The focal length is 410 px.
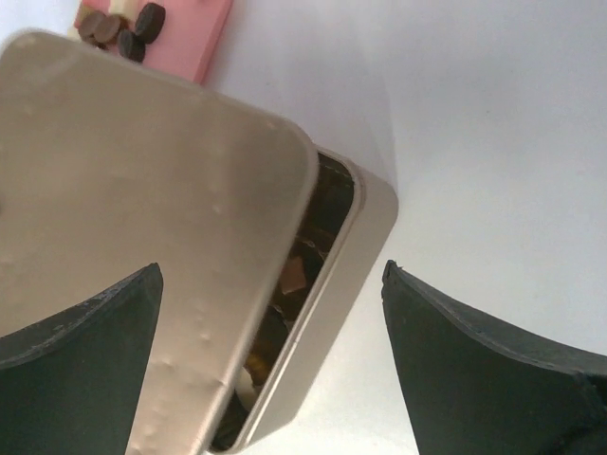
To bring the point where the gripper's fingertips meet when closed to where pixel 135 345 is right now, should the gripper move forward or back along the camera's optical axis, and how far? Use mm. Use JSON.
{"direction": "back", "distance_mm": 33}

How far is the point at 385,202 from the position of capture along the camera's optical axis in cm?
23.1

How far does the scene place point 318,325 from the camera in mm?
221

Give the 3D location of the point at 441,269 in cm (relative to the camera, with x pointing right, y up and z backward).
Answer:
(7.7, -2.4, -23.5)

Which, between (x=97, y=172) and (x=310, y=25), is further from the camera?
(x=310, y=25)

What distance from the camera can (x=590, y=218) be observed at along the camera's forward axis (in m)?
0.20

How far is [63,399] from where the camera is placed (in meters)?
0.08

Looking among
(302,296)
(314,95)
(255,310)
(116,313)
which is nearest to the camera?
(116,313)

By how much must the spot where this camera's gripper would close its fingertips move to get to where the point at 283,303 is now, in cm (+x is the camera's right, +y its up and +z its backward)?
(0.0, -2.7, -8.4)

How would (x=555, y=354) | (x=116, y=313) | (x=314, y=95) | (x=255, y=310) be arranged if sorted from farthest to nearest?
(x=314, y=95), (x=255, y=310), (x=116, y=313), (x=555, y=354)

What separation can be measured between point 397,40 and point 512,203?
4.84 inches

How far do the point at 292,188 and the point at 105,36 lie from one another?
33.0 centimetres

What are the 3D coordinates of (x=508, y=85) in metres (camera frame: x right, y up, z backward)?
(0.110, 0.076, -0.227)

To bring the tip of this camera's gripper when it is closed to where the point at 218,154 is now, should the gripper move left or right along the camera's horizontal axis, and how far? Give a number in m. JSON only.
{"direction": "left", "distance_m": 0.029}

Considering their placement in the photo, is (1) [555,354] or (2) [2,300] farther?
(2) [2,300]

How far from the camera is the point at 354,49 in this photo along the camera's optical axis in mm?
275

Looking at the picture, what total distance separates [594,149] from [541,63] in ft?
0.17

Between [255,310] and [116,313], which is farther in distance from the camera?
[255,310]

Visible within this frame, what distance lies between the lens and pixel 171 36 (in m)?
0.36

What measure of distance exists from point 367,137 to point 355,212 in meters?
0.09

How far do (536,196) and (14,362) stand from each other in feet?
0.75

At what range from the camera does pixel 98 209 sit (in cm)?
19.9

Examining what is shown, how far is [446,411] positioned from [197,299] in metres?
0.13

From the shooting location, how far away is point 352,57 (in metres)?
0.28

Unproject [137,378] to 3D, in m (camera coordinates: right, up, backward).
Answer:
(-0.049, -0.045, -0.117)

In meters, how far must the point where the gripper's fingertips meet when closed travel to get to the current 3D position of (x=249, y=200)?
0.05

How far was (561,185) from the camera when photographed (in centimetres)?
21.1
